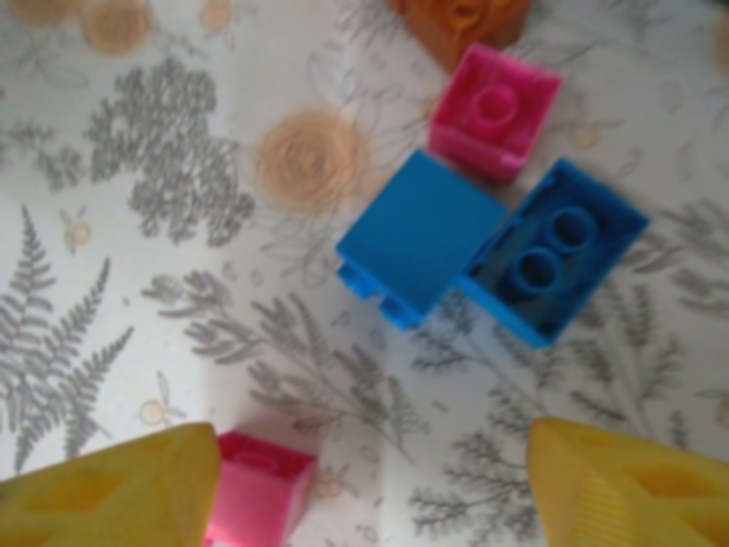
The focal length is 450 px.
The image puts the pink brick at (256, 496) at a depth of 113 mm.
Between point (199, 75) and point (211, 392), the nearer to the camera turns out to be point (211, 392).
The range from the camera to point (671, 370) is 139 mm.
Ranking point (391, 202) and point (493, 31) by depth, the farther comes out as point (493, 31).
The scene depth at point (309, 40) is 174 mm.
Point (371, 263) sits 122 mm from the camera.
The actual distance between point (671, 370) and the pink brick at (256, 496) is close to 130 mm.
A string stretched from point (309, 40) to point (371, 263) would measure 106 mm.
